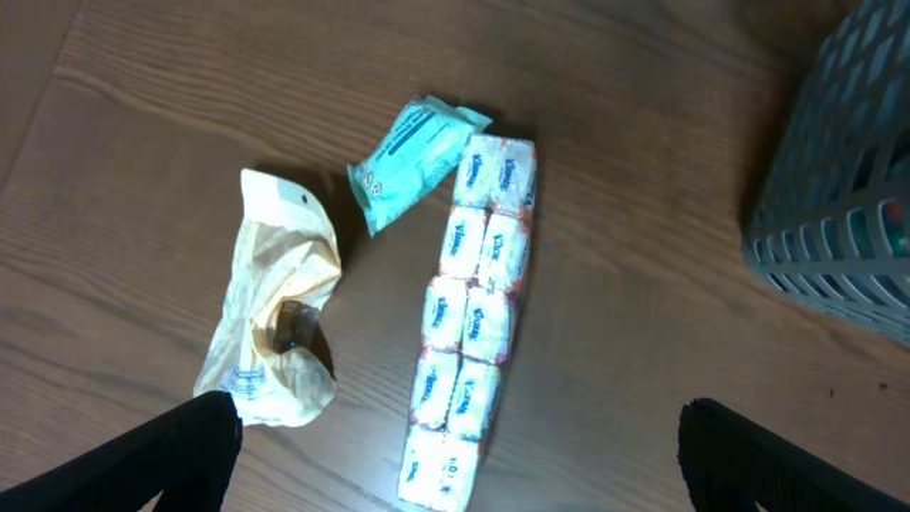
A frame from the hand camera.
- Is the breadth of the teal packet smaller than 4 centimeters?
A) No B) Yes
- A)
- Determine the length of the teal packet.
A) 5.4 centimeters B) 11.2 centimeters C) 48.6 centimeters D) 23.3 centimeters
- B)
